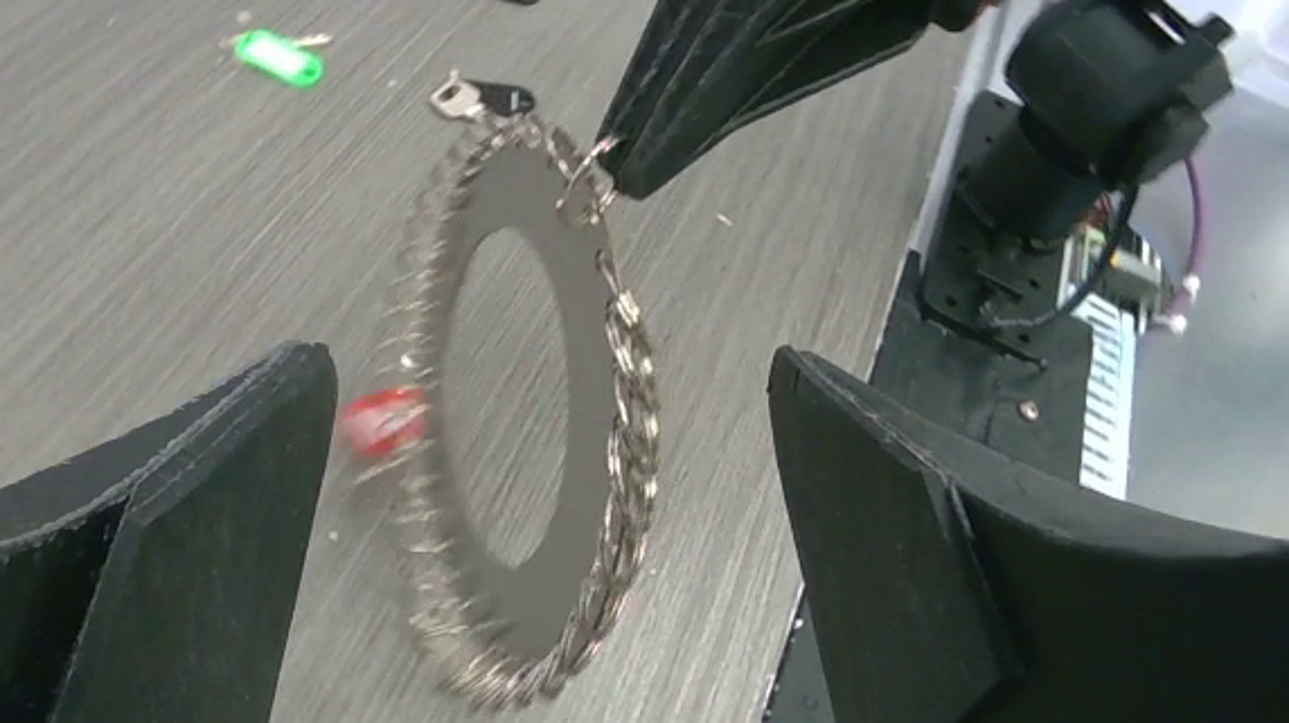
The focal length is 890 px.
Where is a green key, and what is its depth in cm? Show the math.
Location: (269, 52)
Edge pixels: (237, 36), (321, 76)
Apparent size = sqrt((321 - 237)^2 + (76 - 36)^2) = 93 px
Actual size: about 5.0 cm
Distance from the camera = focal length * actual size / apparent size = 890 * 5.0 / 93 = 47.8 cm
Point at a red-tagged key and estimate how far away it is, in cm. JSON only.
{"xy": [379, 424], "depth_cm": 34.1}
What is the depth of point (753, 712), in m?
0.323
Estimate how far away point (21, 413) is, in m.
0.336
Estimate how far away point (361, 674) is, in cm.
30.6
